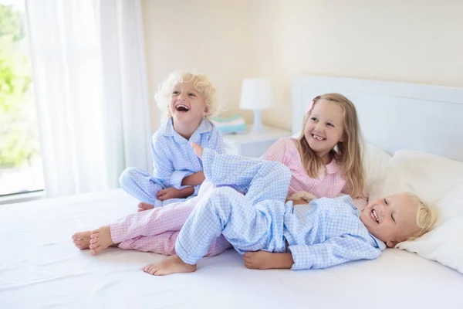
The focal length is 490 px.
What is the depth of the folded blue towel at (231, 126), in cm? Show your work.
Opposite edges: (214, 124), (245, 122)
True span ≈ 20.6 cm
Span in pixels = √((245 - 214)² + (124 - 122)²) = 31 px
Depth = focal length · true span / span in pixels = 490 · 20.6 / 31 = 325.6 cm
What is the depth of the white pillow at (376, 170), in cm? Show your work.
Opposite edges: (375, 146), (370, 198)
True span ≈ 24.4 cm
Span in pixels = √((375 - 370)² + (198 - 146)²) = 52 px
Depth = focal length · true span / span in pixels = 490 · 24.4 / 52 = 229.9 cm
